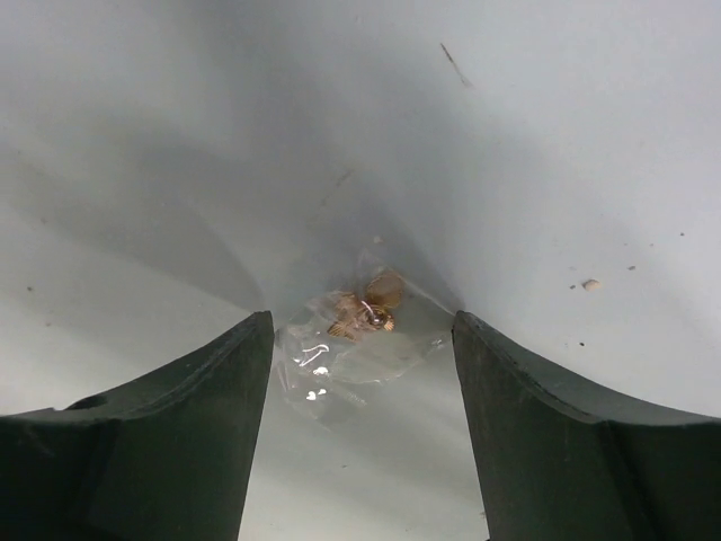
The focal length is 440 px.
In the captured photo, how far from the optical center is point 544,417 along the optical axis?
0.251 feet

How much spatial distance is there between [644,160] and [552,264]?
0.038 meters

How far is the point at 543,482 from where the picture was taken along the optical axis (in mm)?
77

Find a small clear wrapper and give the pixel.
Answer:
(355, 331)

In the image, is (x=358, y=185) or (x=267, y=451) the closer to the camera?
(x=358, y=185)

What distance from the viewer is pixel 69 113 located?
12.2 centimetres

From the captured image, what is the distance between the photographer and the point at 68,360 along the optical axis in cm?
17.6

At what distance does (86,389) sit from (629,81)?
0.726ft

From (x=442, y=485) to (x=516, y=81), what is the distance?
0.174m

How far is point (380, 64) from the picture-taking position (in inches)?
4.33

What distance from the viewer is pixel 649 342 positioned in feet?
0.494

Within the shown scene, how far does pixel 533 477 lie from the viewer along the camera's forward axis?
3.23 inches

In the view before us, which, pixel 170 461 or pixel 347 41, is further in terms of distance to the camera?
pixel 347 41

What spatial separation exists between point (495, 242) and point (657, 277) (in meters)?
0.053

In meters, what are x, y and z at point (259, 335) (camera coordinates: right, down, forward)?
(-0.032, 0.019, 0.134)

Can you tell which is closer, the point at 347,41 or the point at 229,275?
the point at 347,41

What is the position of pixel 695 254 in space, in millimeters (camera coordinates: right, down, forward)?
(100, -6, 131)

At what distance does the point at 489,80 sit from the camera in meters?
0.110
